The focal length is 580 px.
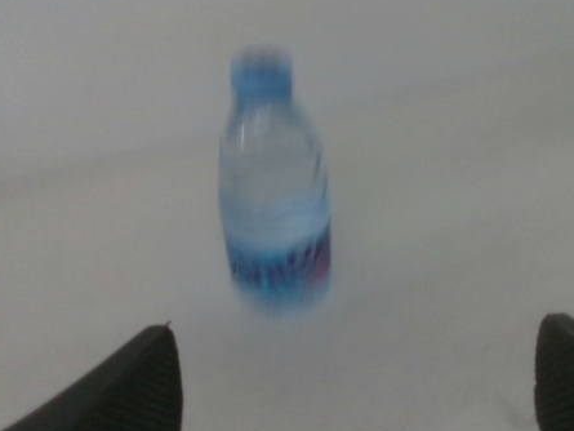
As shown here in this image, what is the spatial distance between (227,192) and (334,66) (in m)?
0.304

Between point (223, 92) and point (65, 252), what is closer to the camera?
point (65, 252)

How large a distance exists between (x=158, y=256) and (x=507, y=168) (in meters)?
0.327

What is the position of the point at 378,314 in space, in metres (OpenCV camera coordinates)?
(0.062, 0.067, 0.391)

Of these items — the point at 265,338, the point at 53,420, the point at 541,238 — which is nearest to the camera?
the point at 53,420

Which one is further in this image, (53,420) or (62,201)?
(62,201)

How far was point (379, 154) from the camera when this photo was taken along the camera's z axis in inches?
22.35

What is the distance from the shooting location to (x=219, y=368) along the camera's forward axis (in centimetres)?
36.1

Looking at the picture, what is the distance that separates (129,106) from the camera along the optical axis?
1.690 ft

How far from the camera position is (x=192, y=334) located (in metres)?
0.385

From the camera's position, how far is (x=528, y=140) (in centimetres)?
58.0

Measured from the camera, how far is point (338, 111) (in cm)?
61.8

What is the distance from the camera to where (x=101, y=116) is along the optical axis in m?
0.509

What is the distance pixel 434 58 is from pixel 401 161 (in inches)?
6.26

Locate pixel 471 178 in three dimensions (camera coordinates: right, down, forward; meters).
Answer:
(0.170, -0.034, 0.528)

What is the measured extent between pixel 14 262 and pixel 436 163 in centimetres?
36.9

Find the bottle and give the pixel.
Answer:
(275, 194)

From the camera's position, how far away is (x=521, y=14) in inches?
26.01
